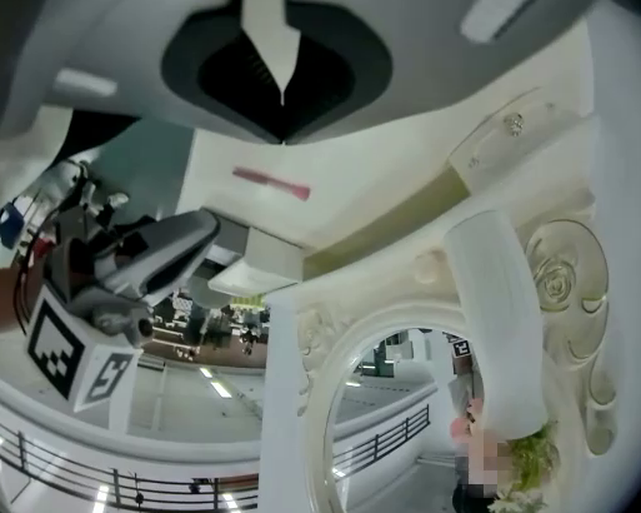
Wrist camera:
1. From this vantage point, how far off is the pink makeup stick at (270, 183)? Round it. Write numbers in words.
Twenty-five centimetres.
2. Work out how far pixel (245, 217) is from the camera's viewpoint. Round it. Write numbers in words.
Thirty-two centimetres.
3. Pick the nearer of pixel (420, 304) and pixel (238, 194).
Pixel (238, 194).
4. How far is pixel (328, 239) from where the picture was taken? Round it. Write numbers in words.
Forty centimetres.
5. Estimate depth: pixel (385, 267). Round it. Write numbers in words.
Thirty-three centimetres.
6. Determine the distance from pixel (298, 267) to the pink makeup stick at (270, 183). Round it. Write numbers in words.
Twenty-one centimetres.
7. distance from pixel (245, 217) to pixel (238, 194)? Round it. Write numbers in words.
Six centimetres.
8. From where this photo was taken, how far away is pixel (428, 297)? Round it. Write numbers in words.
Thirty centimetres.
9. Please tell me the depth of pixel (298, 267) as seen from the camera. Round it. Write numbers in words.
Forty-one centimetres.
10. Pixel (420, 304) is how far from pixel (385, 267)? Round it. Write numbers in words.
Nine centimetres.
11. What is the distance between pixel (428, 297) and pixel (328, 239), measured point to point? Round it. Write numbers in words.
Twenty-two centimetres.
